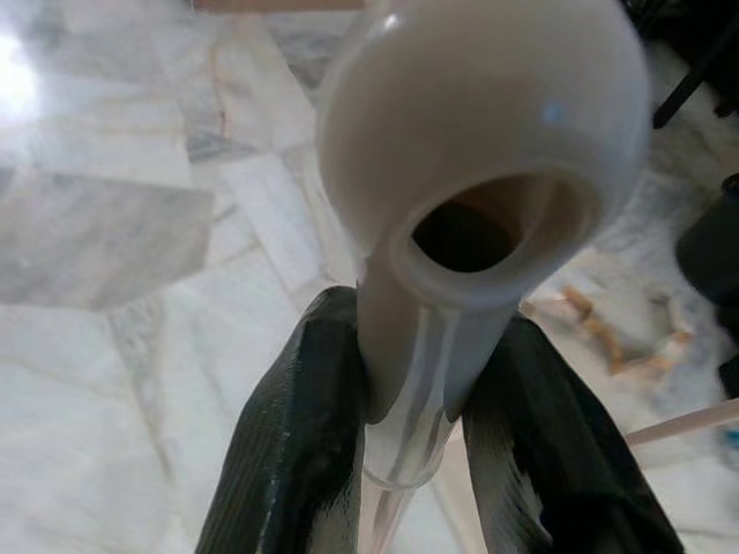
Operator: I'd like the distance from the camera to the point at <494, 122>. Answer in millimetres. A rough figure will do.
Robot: Approx. 65 millimetres.
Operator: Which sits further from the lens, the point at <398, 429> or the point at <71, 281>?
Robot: The point at <71, 281>.
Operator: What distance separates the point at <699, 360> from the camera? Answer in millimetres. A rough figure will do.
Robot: Approx. 1002 millimetres.
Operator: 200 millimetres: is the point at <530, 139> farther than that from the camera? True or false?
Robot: False.
